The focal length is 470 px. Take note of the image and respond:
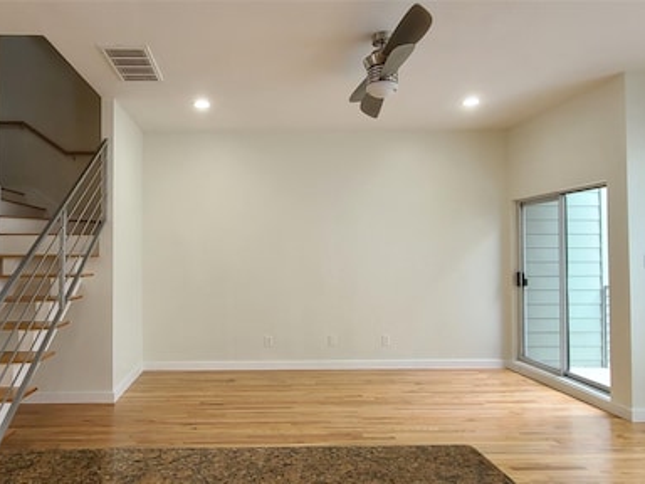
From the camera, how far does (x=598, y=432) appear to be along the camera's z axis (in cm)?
372

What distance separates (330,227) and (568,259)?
2.34 m

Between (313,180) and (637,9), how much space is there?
311 cm

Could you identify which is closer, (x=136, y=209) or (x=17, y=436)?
(x=17, y=436)

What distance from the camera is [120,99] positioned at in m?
4.02

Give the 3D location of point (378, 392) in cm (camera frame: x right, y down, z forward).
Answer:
(49, 139, 448)

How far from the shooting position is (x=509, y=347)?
565 cm

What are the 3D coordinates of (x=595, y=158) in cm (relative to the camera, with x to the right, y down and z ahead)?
(224, -70, 435)

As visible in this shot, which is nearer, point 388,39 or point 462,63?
point 388,39

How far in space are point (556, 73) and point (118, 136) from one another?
3679 mm

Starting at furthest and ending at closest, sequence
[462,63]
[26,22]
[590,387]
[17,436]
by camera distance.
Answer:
1. [590,387]
2. [462,63]
3. [17,436]
4. [26,22]

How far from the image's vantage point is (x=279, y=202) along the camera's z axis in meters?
5.33

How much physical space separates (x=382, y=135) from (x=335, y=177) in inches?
28.4

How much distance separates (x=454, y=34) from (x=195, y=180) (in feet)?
10.1

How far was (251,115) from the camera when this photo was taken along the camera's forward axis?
184 inches

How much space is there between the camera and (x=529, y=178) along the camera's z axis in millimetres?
5315

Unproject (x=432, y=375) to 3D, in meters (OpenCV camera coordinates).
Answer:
(1.12, 1.40, 5.19)

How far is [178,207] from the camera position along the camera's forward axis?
5.10 meters

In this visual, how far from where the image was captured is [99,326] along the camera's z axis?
3.91 metres

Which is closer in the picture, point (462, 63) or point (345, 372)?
point (462, 63)

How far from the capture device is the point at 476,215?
5688mm

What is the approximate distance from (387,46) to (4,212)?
12.2 feet

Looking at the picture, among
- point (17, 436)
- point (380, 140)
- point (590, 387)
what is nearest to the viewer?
point (17, 436)
